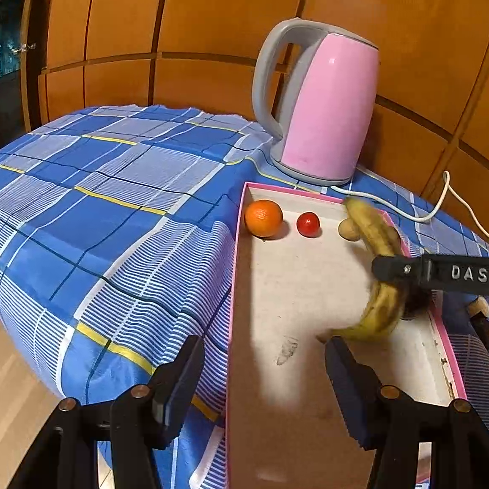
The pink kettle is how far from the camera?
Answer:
12.5 inches.
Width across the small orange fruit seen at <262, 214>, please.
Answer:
1.5 inches.
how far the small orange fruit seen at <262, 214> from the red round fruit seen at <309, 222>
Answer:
2.2 inches.
